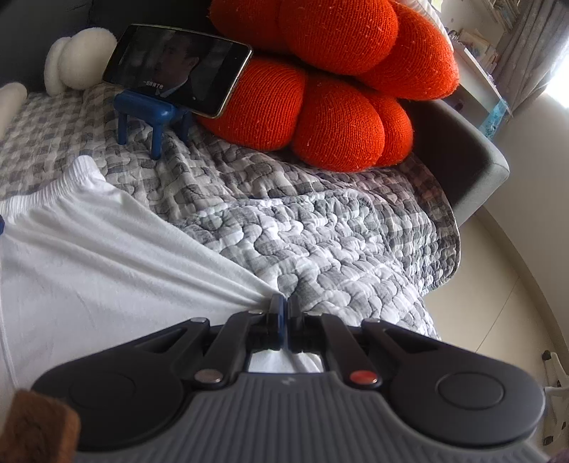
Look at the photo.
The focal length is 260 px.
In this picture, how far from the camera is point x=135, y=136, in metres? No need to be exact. 0.24 metres.
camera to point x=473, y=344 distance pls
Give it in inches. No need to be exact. 29 inches.
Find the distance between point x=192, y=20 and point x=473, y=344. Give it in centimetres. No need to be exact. 127 centimetres.
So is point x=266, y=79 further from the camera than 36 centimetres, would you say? No.
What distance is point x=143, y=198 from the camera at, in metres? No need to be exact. 0.20 metres.
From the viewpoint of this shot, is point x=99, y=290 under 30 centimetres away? Yes.
